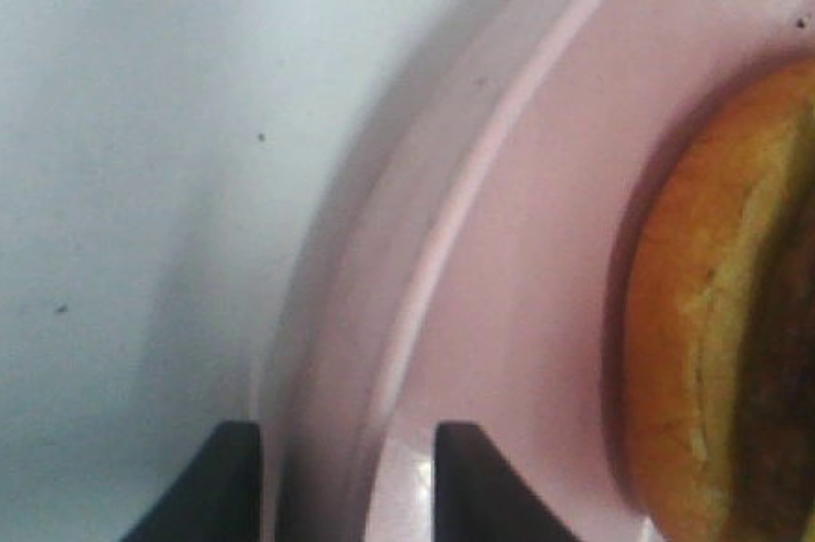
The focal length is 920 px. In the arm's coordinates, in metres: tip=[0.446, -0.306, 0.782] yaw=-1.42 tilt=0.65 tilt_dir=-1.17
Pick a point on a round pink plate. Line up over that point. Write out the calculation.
Round pink plate: at (500, 303)
Going straight down, the gripper lands at: (268, 436)
Gap right in the picture ~ 0.046 m
Gap up in the picture ~ 0.013 m
Picture right, in the arm's axes = (cos(yaw), sin(yaw)) = (cos(-1.42), sin(-1.42)) = (0.150, -0.989)
Picture up, in the arm's axes = (-sin(yaw), cos(yaw)) = (0.989, 0.150)
Move = gap right * picture right + gap up * picture up = 0.046 * (0.150, -0.989) + 0.013 * (0.989, 0.150) = (0.020, -0.044) m
Goal = tip + move = (0.446, -0.306) + (0.020, -0.044) = (0.466, -0.350) m
Length of the move = sqrt(0.020**2 + (-0.044)**2) = 0.048 m
Lined up to begin with (within 0.02 m)? 0.048 >= 0.02, so no
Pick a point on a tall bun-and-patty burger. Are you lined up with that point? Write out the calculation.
Tall bun-and-patty burger: at (797, 359)
Going straight down, the gripper lands at: (268, 436)
Gap right in the picture ~ 0.075 m
Gap up in the picture ~ 0.008 m
Picture right, in the arm's axes = (cos(yaw), sin(yaw)) = (cos(-1.42), sin(-1.42)) = (0.150, -0.989)
Picture up, in the arm's axes = (-sin(yaw), cos(yaw)) = (0.989, 0.150)
Move = gap right * picture right + gap up * picture up = 0.075 * (0.150, -0.989) + 0.008 * (0.989, 0.150) = (0.019, -0.073) m
Goal = tip + move = (0.446, -0.306) + (0.019, -0.073) = (0.465, -0.379) m
Length of the move = sqrt(0.019**2 + (-0.073)**2) = 0.075 m
Lined up (within 0.02 m)? 0.075 >= 0.02, so no
